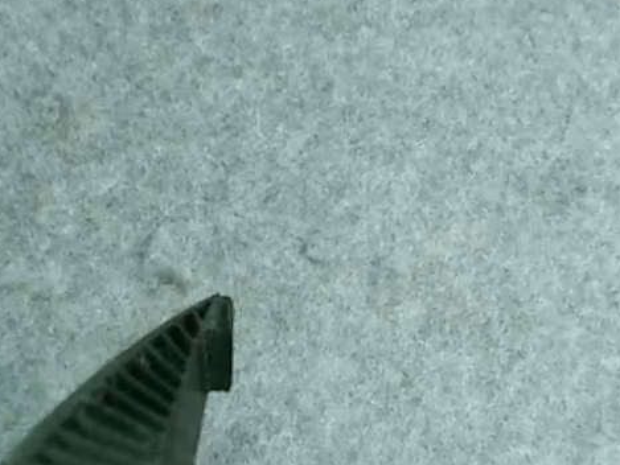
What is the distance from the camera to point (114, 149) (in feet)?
0.694

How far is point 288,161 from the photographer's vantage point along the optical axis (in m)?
0.231

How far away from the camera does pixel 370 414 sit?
209mm

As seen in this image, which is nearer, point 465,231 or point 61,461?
point 61,461

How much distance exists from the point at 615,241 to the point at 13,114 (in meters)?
0.240

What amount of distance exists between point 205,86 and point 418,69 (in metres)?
0.096

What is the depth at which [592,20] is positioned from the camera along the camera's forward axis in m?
0.304

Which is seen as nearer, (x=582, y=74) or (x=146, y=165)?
(x=146, y=165)

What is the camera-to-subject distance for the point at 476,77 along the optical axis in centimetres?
26.8

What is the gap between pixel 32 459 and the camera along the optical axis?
0.081 m

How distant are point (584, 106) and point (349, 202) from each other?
0.127m

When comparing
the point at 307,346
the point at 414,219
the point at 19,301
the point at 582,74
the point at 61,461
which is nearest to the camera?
the point at 61,461

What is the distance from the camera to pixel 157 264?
204 millimetres

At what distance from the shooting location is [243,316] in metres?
0.207

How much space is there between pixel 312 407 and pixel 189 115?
0.116 metres

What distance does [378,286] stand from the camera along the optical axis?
22.4cm

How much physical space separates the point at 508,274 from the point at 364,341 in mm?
64

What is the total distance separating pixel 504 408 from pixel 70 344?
0.499 ft

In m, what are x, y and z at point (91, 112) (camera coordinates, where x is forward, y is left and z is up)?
(0.213, 0.080, 0.044)

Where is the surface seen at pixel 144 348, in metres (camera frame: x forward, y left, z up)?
(0.105, 0.029, -0.020)

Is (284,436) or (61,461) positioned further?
(284,436)

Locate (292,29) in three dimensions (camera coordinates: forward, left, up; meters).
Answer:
(0.252, 0.007, 0.087)

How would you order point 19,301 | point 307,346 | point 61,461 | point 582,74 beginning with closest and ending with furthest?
point 61,461 → point 19,301 → point 307,346 → point 582,74
